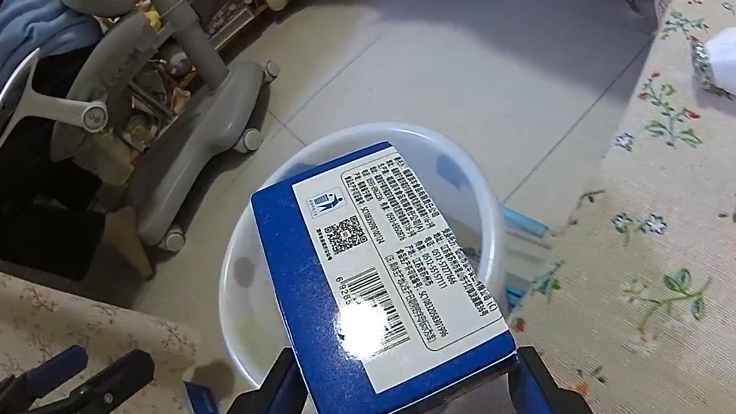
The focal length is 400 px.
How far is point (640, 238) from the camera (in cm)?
14.3
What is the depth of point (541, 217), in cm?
51.5
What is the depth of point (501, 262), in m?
0.184
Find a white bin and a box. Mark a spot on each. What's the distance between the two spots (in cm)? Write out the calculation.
White bin: pixel (419, 151), depth ≈ 24.7 cm
Box: pixel (391, 319), depth ≈ 10.5 cm
Gap across the image ≈ 8.4 cm
Depth gap = 24.7 - 10.5 = 14.2 cm
Distance = √(gap across the image² + depth gap²) = √(8.4² + 14.2²) = 16.5 cm
